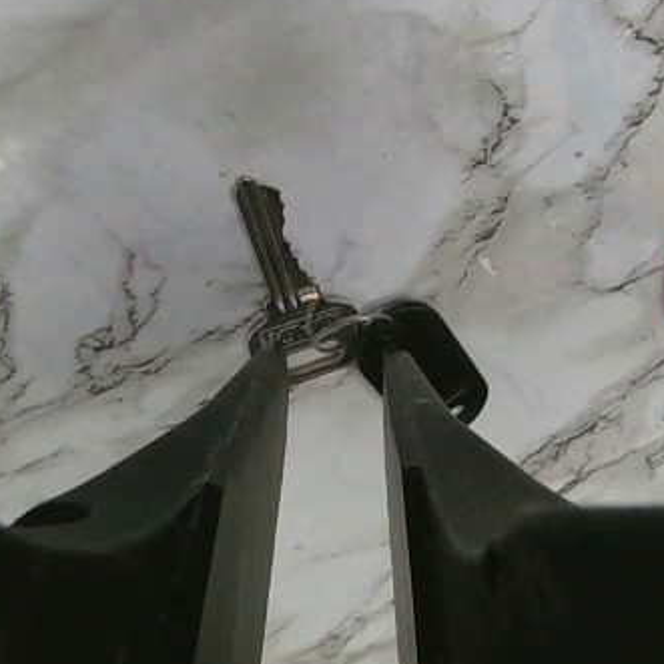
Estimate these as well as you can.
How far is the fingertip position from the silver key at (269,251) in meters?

From the end effector fingertips to the silver key at (269,251) it is 0.027 m.

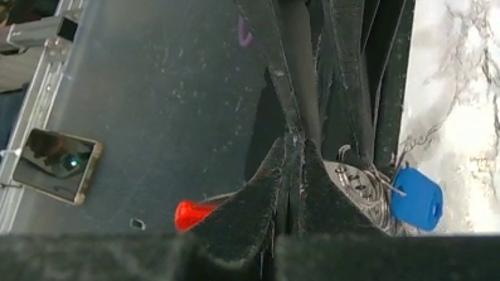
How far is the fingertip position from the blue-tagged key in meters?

From the end effector fingertips to the blue-tagged key it is 0.255 m.

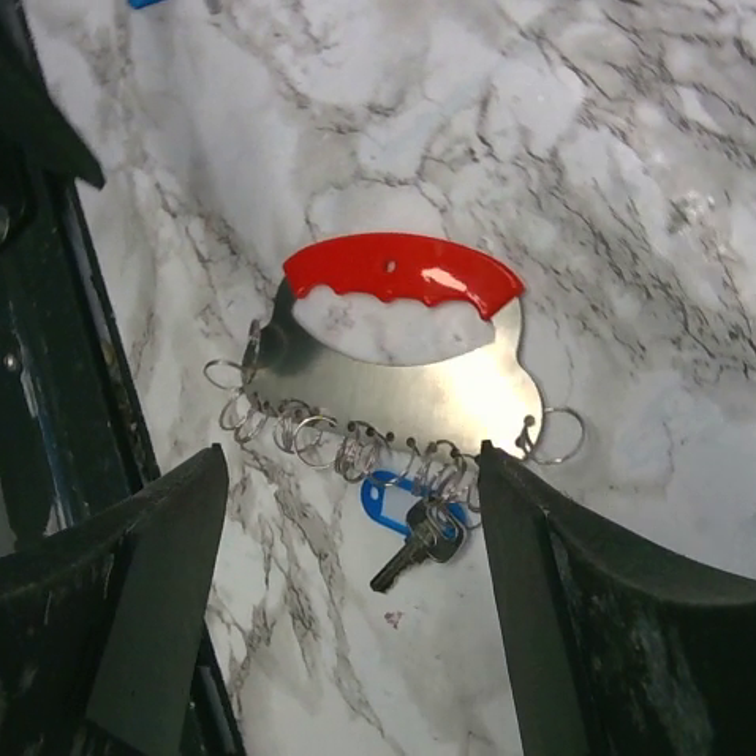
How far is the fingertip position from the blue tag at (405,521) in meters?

From the end effector fingertips to the blue tag at (405,521) it is 0.109 m.

